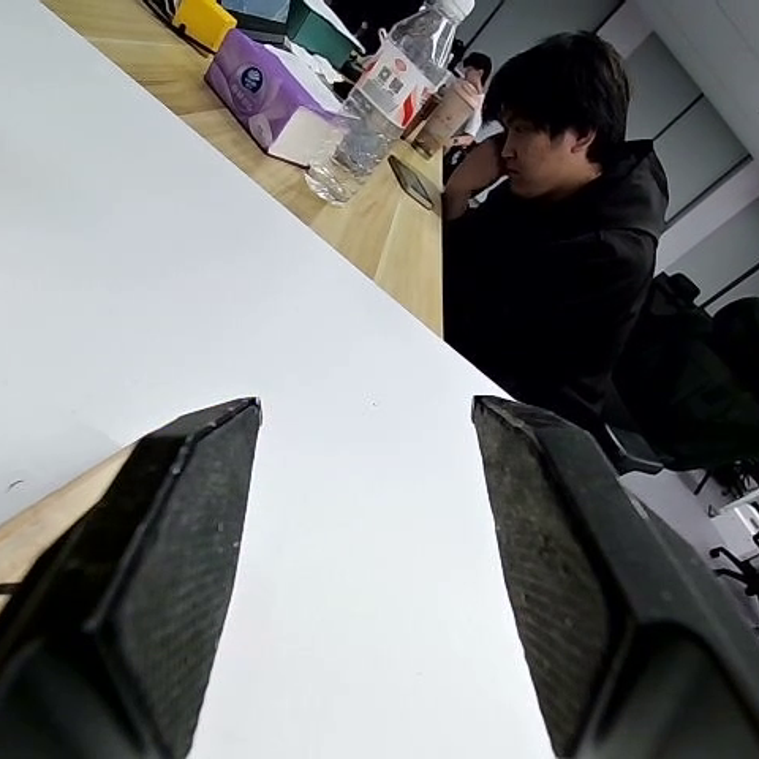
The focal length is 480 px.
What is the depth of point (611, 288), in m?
0.83
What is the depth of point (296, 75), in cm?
49.8
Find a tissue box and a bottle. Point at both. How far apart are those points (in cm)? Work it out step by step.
Tissue box: pixel (274, 94), depth ~ 48.4 cm
Bottle: pixel (407, 70), depth ~ 45.2 cm
Difference across the image ~ 13.0 cm
Depth difference = 48.4 - 45.2 = 3.2 cm
Straight-line distance = sqrt(difference across the image**2 + depth difference**2) = sqrt(13.0**2 + 3.2**2) = 13.4 cm
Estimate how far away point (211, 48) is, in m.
0.57
